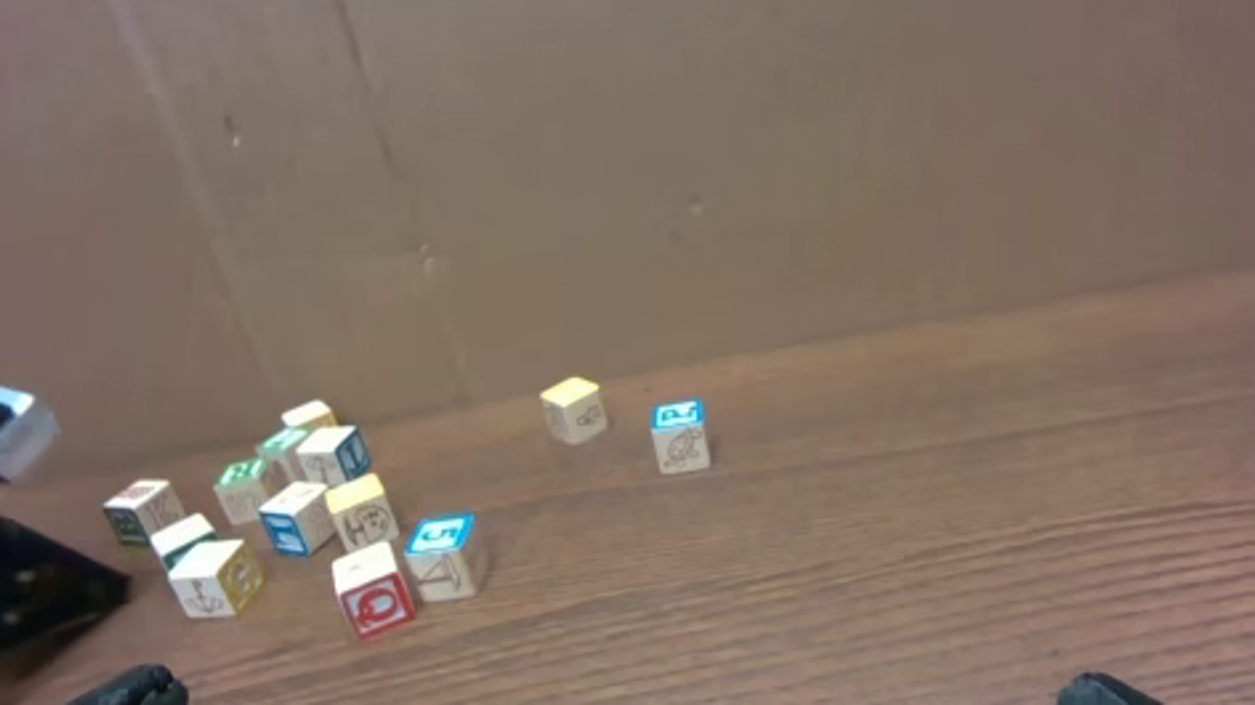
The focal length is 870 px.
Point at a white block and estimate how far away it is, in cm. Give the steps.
Location: (682, 416)
Opposite edges: (675, 404), (683, 470)
Apparent span = √((683 - 675)² + (470 - 404)²) = 66 px
Physical span ≈ 3.8 cm
Distance from the camera = focal length · physical span / apparent span = 870 · 3.8 / 66 = 50.1 cm
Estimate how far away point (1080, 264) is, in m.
0.58
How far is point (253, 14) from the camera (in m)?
0.53
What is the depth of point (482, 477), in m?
0.54
